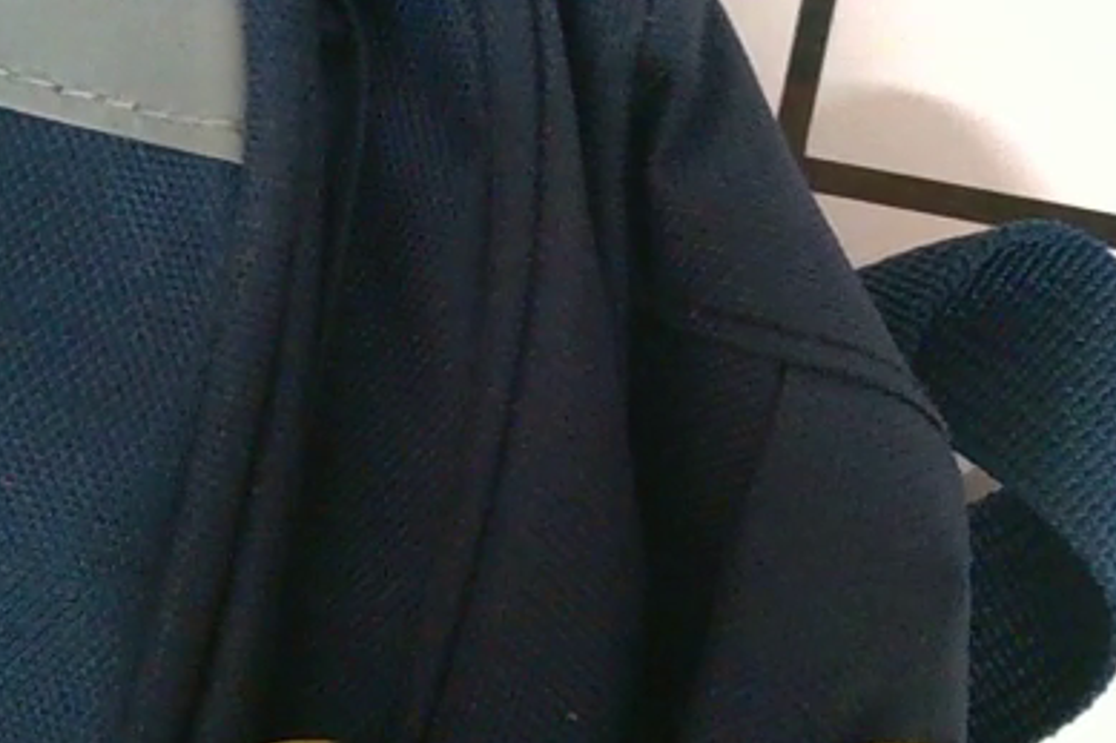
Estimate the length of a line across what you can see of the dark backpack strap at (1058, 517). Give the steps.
Real size ≈ 4.4 cm
Edges: (995, 231), (1099, 696)
Size in the image = √((1099 − 995)² + (696 − 231)²) = 476 px
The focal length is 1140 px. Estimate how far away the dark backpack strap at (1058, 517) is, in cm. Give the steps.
Distance = focal length × real size / size in the image = 1140 × 4.4 / 476 = 10.5 cm
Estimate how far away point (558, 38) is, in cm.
9.3
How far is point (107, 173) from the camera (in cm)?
8.8
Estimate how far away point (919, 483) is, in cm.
9.0
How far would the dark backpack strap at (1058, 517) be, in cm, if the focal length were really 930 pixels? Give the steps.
Distance = focal length × real size / size in the image = 930 × 4.4 / 476 = 8.6 cm
